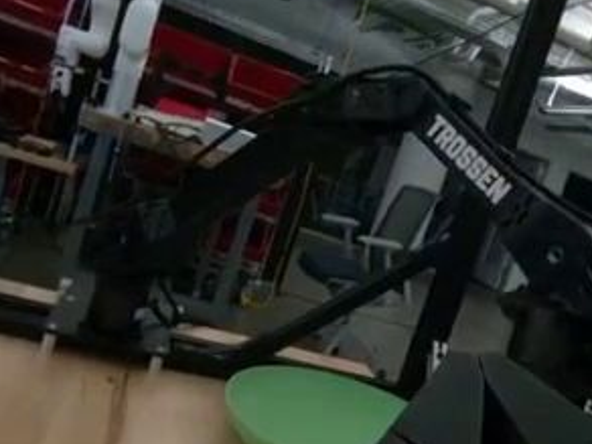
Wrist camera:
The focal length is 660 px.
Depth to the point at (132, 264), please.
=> 0.735 meters
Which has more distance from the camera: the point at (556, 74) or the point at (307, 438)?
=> The point at (556, 74)
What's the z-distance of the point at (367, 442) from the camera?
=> 0.685 meters
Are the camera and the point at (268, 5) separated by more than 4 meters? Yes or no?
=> Yes
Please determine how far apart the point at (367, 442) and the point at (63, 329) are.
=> 0.341 meters
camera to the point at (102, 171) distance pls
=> 3.083 meters
